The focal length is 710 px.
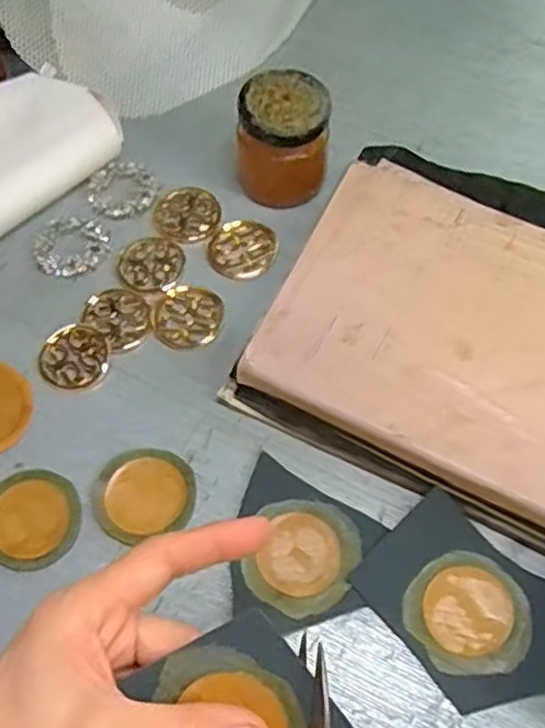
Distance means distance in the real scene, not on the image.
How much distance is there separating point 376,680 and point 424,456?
11.8 cm

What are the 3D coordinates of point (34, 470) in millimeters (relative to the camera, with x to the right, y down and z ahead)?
(-141, 63, 413)

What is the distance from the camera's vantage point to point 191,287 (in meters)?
0.47

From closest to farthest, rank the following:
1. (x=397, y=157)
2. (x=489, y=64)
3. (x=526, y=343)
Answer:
(x=526, y=343), (x=397, y=157), (x=489, y=64)

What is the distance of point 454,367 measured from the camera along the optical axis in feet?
1.28

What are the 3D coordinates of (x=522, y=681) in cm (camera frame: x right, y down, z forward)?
(12.6, 16.1, 35.1)

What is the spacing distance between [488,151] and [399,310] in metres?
0.19

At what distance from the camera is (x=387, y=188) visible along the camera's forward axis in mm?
457

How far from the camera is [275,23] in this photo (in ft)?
1.95

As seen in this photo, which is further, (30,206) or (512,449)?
(30,206)

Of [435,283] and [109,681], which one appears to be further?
[435,283]

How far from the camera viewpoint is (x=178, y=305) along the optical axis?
46.7cm

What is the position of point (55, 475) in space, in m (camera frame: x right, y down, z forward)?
(-0.129, 0.066, 0.412)

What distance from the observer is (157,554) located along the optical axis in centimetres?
27.7

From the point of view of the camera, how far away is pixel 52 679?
0.24 metres

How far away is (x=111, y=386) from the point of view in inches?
17.29

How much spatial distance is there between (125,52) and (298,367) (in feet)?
1.04

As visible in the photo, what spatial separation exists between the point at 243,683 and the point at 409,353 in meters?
0.20

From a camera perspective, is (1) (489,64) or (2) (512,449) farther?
(1) (489,64)

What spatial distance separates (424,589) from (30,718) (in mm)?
216

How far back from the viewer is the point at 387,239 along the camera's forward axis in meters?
0.44

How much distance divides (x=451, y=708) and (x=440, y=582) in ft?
0.21

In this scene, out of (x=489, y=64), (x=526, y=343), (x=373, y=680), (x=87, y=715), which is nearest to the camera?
(x=87, y=715)
